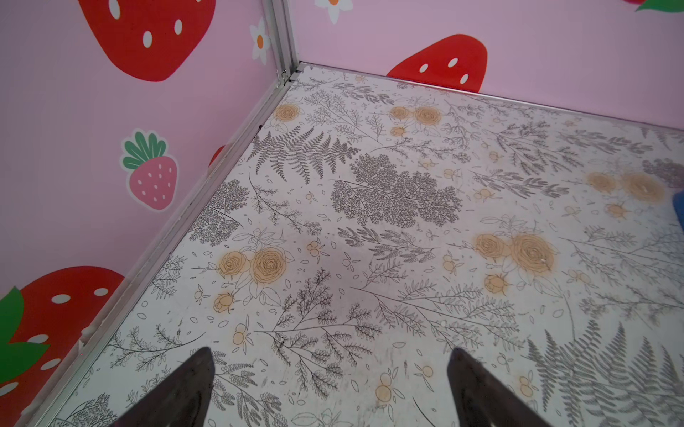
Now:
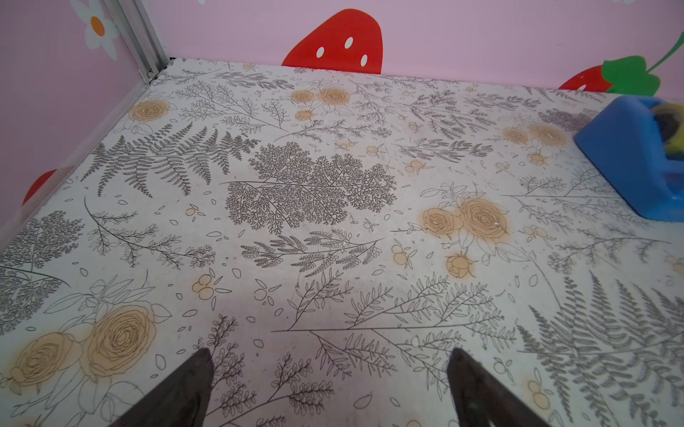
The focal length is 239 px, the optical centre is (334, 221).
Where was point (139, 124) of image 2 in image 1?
[279, 123]
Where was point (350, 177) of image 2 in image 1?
[424, 193]
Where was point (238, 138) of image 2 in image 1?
[345, 145]
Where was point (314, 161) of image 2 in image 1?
[398, 174]
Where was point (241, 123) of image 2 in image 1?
[348, 132]
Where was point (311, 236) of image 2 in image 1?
[385, 233]
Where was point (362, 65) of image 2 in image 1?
[461, 83]
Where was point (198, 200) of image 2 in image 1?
[313, 189]
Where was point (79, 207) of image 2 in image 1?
[246, 179]
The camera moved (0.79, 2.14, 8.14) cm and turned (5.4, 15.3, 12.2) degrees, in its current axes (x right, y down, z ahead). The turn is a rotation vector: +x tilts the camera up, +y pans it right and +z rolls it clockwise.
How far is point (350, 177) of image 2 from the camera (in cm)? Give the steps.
Match in image 1: (424, 193)
Lens distortion: small
Without the rotation = (424, 193) rotated by (-5.4, -15.3, -12.2) degrees = (351, 206)
Shift in y = 206 - 177 = 29 px
Pixels from centre = 206 - 221 = -15 px
Depth = (focal length * move down - pixels from centre * move ahead) / shift = (239 * 2.14 - (-15) * 8.14) / 29 = (511.46 - (-122.1)) / 29 = 633.56 / 29 = 21.8 cm
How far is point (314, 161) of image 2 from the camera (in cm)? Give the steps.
Match in image 1: (398, 174)
Lens distortion: small
Without the rotation = (398, 174) rotated by (-5.4, -15.3, -12.2) degrees = (324, 193)
Shift in y = 193 - 161 = 32 px
Pixels from centre = 193 - 221 = -28 px
Depth = (focal length * move down - pixels from centre * move ahead) / shift = (239 * 2.14 - (-28) * 8.14) / 32 = (511.46 - (-227.92)) / 32 = 739.38 / 32 = 23.1 cm
